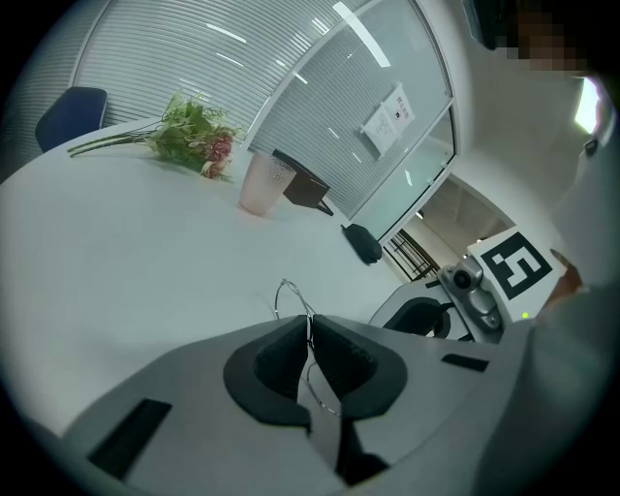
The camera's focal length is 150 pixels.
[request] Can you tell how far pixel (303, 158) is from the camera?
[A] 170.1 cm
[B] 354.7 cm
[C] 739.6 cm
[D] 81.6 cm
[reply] D
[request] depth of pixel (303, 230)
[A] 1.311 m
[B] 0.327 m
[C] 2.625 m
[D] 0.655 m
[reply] B
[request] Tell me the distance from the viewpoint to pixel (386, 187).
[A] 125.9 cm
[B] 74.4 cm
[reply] A
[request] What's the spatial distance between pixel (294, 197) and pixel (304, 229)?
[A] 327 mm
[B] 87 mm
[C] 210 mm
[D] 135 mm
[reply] D
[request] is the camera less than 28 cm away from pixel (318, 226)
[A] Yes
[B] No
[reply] B
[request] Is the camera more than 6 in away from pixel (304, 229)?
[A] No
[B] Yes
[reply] B
